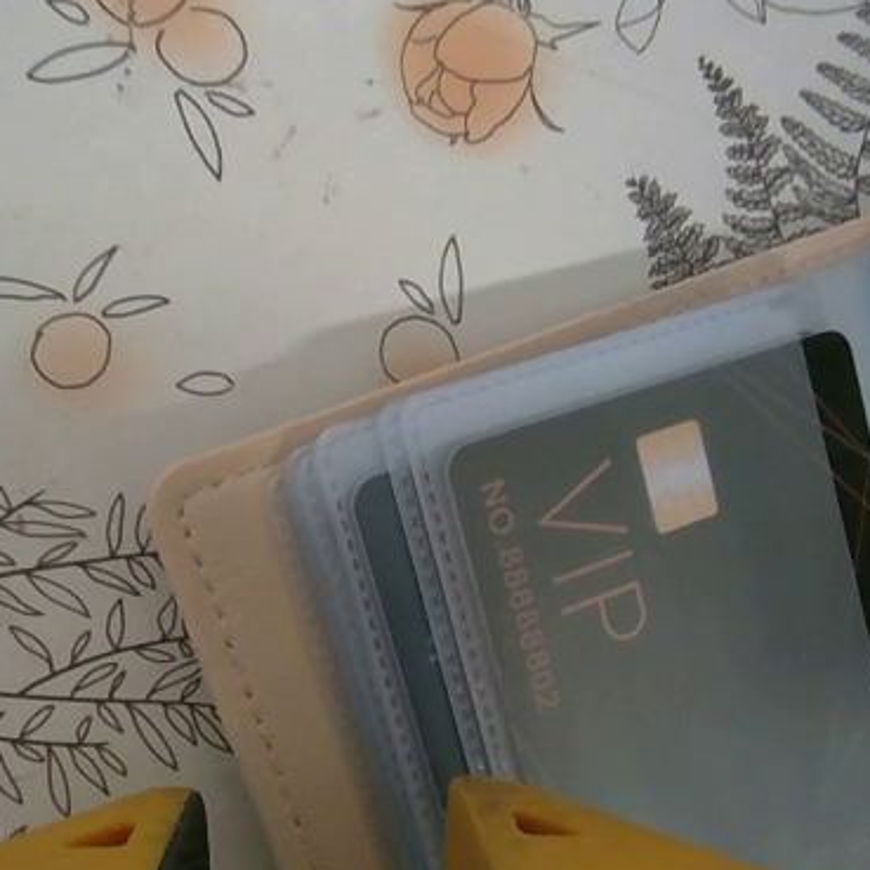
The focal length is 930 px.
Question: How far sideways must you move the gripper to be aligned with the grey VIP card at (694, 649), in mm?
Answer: Probably 41 mm to the right.

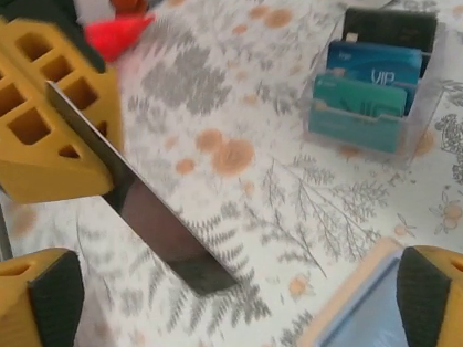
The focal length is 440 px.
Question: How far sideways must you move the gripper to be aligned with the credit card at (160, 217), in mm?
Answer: Probably 26 mm to the left.

